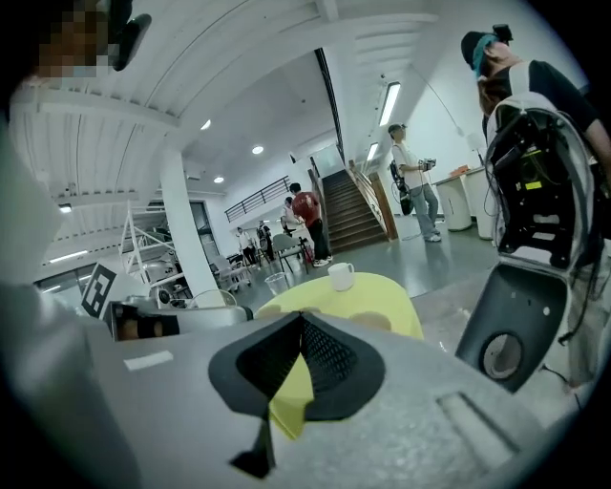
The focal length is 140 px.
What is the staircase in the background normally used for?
Walking between floors
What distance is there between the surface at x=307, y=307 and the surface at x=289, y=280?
~1.97 metres
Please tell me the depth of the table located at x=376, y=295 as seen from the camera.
~0.44 metres
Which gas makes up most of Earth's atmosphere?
Nitrogen
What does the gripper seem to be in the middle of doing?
Approaching or handling something at a yellow surface
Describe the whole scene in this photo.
A wide-angle view from a gripper shows a large, bright indoor space with white walls and a white ceiling. Several people are standing around, some wearing backpack-like equipment, and a staircase leads up in the background. Closer in, a white mug sits on a rounded yellow surface.
